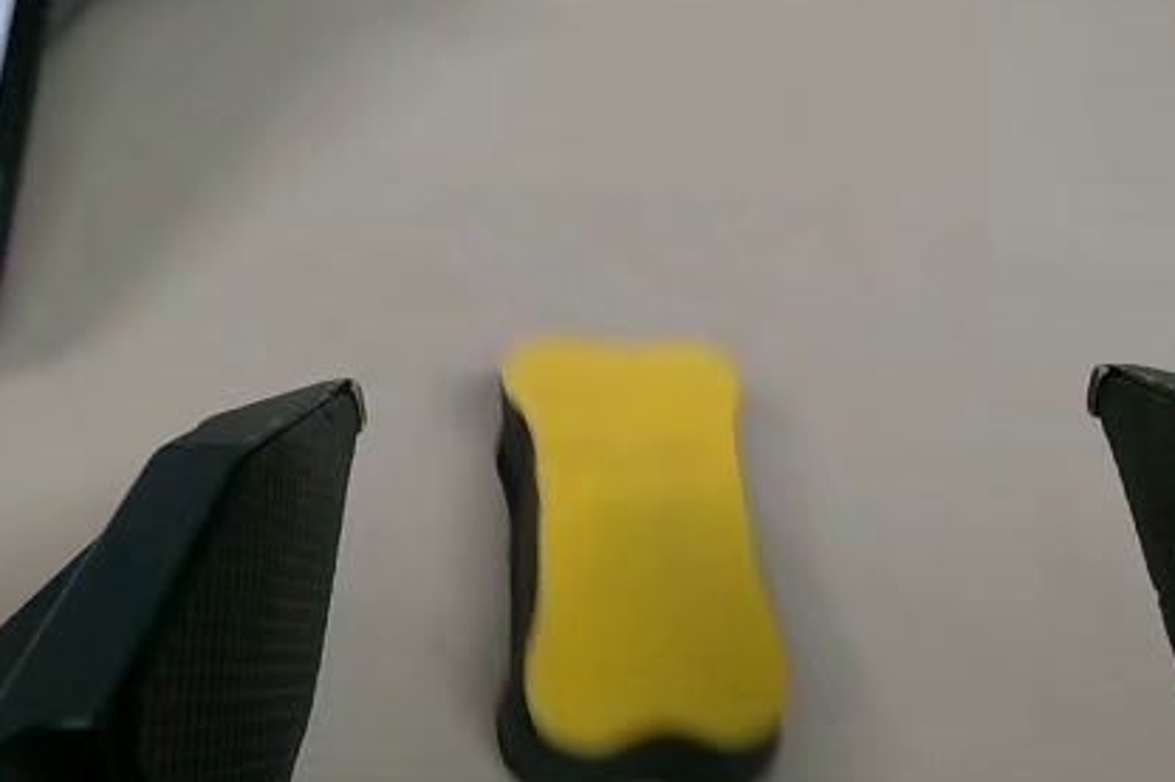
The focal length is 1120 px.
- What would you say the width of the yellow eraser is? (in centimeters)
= 3.5
